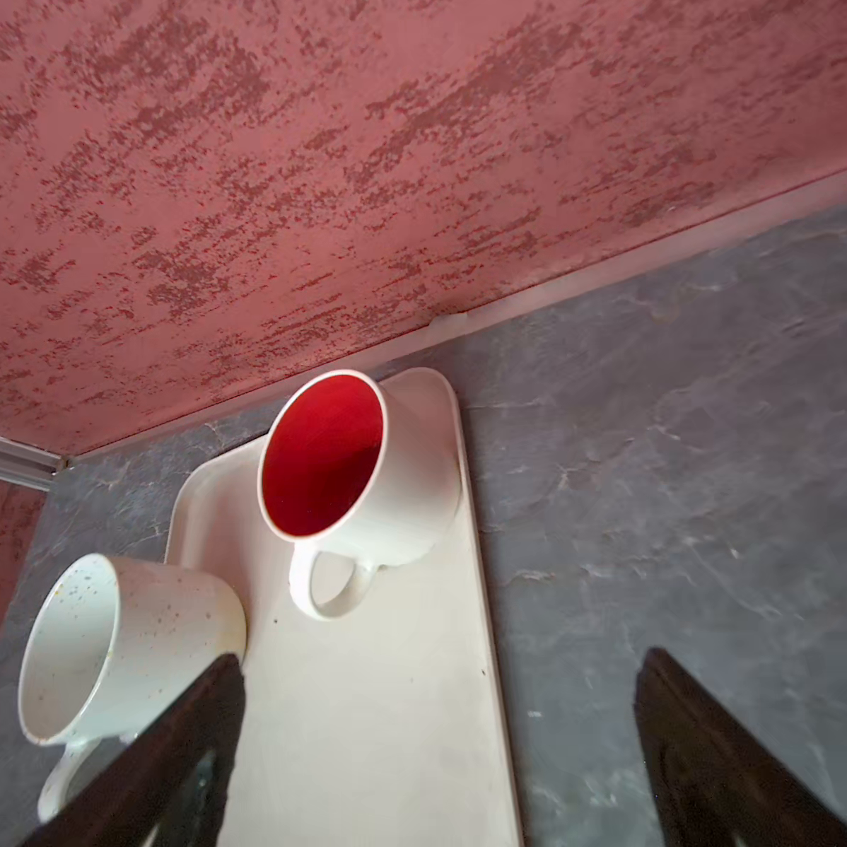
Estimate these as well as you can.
(1) Find: distance between gripper tips and the speckled mug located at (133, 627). Round it. Tell me briefly.
Solution: 23 centimetres, roughly.
(2) Find: distance between gripper tips and the tray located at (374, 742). Round it. Tell me briefly.
Solution: 20 centimetres, roughly.
